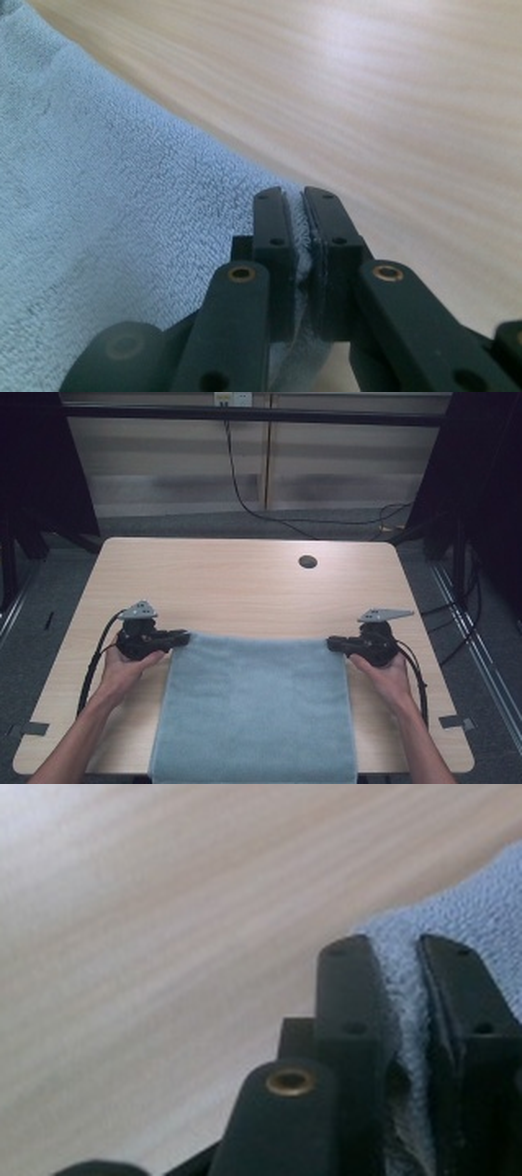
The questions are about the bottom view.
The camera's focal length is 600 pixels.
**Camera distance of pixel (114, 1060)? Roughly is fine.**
~154 millimetres.

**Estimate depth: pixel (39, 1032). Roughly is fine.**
~156 millimetres.

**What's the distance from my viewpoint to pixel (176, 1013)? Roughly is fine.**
~163 millimetres.

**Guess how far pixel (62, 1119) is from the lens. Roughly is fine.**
~145 millimetres.

